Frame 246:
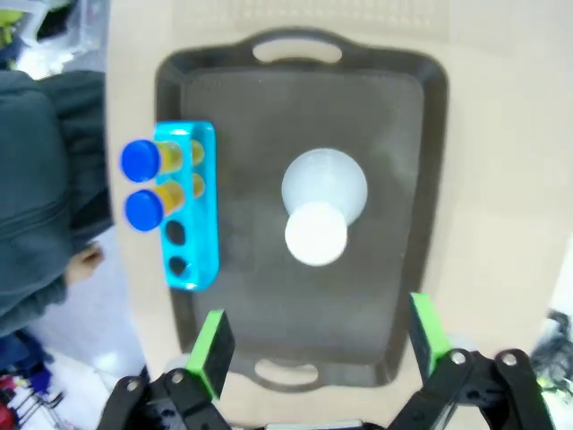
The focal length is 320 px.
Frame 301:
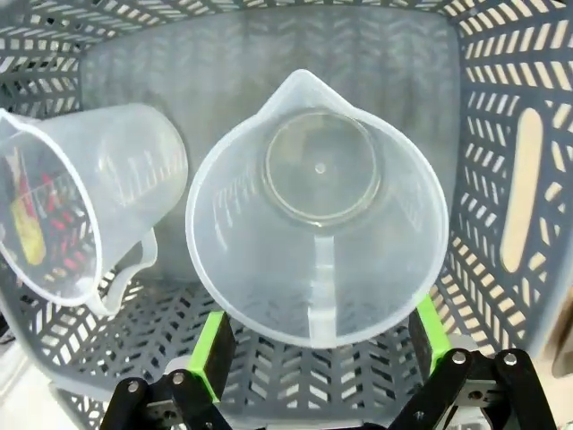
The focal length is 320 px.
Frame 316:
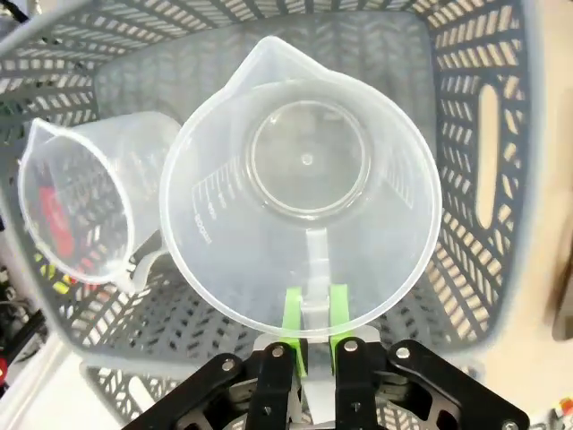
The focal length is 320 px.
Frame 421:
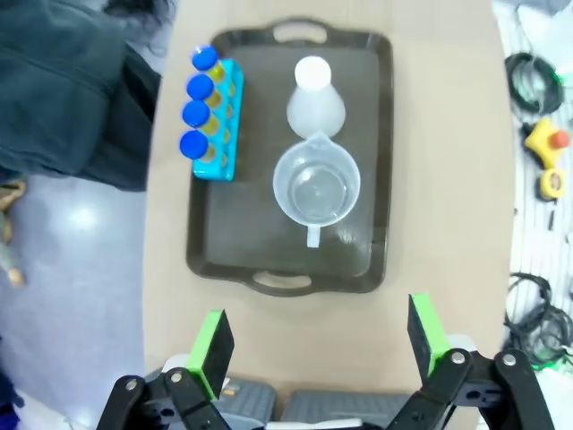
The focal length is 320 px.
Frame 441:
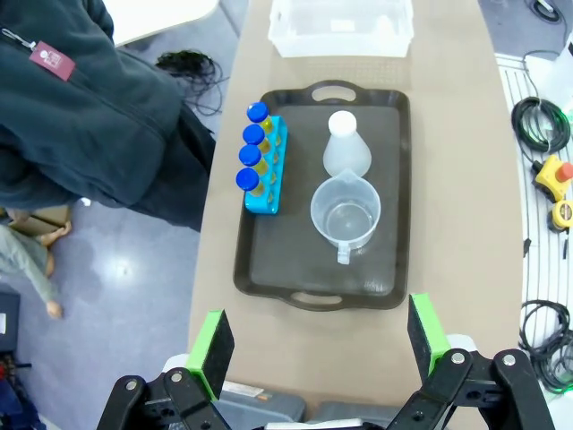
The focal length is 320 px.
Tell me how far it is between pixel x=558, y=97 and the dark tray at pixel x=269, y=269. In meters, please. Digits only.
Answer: 0.861
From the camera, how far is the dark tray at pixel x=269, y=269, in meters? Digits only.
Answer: 0.559
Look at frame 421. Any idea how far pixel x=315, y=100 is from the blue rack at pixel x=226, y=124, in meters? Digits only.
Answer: 0.141
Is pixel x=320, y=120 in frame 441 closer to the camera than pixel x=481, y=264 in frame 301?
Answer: No
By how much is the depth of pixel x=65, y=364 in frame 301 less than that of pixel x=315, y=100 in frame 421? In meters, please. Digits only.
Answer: 0.184
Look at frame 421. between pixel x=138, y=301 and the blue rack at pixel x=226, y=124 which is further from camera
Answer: pixel x=138, y=301
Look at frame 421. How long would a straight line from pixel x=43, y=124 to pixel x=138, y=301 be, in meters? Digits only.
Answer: 1.240
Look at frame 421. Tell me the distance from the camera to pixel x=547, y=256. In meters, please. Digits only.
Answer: 0.545
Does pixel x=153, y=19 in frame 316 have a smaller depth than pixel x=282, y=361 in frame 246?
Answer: Yes
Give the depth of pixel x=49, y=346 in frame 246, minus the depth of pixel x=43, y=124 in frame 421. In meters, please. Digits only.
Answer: 1.537
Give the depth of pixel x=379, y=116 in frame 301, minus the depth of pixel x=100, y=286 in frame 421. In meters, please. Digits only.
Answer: -1.287
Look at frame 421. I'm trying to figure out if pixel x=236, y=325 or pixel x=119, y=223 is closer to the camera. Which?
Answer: pixel x=236, y=325
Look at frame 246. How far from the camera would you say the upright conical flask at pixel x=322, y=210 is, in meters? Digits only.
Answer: 0.192
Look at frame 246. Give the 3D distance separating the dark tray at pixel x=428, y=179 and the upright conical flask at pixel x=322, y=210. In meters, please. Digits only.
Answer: 0.159
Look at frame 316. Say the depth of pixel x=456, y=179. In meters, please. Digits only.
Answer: 0.208
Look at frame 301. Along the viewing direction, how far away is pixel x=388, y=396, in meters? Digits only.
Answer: 0.153
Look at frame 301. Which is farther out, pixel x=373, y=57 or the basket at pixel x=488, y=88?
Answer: pixel x=373, y=57
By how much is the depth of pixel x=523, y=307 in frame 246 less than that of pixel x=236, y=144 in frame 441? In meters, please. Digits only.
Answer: 0.294
